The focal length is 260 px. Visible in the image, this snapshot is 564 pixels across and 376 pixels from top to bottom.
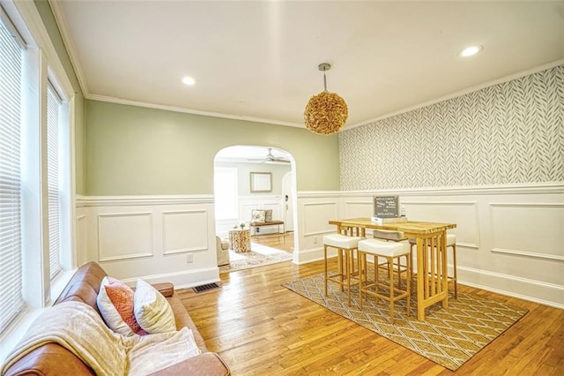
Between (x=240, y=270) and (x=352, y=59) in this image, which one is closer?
(x=352, y=59)

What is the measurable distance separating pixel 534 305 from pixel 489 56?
2.64 m

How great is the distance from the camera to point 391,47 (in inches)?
93.5

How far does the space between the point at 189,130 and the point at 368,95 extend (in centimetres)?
263

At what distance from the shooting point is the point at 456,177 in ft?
11.7

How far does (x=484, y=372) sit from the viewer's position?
182 centimetres

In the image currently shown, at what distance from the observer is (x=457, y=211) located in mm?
3561

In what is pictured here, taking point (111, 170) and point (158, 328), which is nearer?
point (158, 328)

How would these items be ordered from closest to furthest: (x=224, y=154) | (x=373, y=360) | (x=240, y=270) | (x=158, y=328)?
1. (x=158, y=328)
2. (x=373, y=360)
3. (x=240, y=270)
4. (x=224, y=154)

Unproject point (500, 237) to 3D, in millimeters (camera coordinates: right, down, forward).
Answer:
(2634, 601, 3170)

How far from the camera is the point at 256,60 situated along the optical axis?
254cm

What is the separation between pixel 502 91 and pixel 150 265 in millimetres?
5001

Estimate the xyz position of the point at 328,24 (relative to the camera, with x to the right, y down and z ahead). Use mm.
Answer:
(358, -1266, 2033)

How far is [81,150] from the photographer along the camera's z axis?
3.02 m

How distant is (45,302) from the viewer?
4.95ft

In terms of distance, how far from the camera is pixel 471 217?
343cm

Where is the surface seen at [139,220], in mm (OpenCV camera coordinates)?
(-1942, 439, 3582)

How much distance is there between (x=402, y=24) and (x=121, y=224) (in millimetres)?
3823

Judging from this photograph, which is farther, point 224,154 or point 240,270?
point 224,154

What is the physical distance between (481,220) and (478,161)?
742 millimetres

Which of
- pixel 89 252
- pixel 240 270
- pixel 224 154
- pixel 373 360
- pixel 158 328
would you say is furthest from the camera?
pixel 224 154

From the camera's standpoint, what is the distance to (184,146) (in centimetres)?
388

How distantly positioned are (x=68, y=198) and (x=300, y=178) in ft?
11.2
